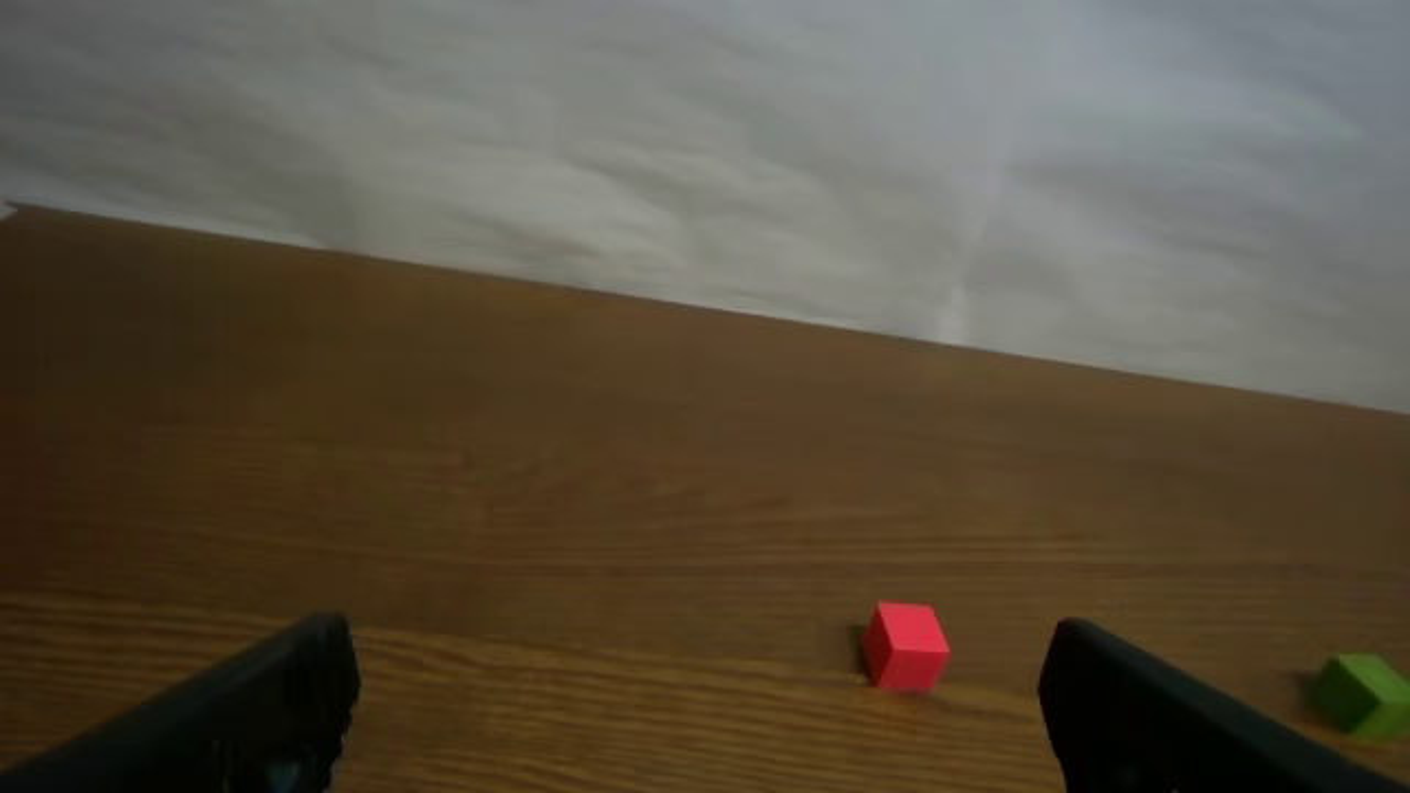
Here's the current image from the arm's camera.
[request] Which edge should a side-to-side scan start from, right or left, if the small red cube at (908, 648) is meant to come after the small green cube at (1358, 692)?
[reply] right
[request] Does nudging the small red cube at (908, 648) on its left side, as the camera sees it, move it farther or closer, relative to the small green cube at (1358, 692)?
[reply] closer
